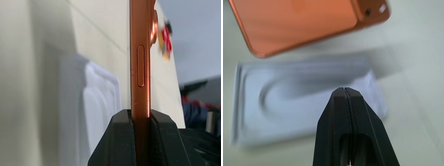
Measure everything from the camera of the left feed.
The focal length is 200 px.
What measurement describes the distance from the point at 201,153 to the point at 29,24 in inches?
8.15

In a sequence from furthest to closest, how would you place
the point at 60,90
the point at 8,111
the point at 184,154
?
the point at 60,90 → the point at 8,111 → the point at 184,154

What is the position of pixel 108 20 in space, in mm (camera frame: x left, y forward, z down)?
(2, 337, -102)

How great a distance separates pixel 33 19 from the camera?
0.626ft

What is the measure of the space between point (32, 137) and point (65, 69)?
0.260 ft

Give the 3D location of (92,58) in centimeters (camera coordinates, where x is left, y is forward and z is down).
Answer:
(2.3, 26.2, -3.1)

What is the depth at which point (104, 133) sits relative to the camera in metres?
0.076

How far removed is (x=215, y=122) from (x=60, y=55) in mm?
204

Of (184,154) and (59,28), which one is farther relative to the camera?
(59,28)

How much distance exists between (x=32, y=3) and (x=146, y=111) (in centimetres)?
16.6

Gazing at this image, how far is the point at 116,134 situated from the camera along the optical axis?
2.75 inches

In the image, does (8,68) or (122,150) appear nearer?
(122,150)

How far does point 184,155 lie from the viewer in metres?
0.060

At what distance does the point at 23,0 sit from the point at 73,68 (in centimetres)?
7.7

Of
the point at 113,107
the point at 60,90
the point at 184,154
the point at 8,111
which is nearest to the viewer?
the point at 184,154

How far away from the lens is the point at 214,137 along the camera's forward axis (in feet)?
0.689

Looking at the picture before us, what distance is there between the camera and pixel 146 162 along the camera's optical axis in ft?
0.265

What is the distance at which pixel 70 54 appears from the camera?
0.226m

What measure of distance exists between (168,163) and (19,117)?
128 mm

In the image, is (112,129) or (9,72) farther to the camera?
(9,72)

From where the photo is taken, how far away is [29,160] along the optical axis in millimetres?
150

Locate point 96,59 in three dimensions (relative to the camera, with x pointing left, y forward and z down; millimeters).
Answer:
(18, 270, -30)

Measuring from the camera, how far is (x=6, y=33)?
0.163 m
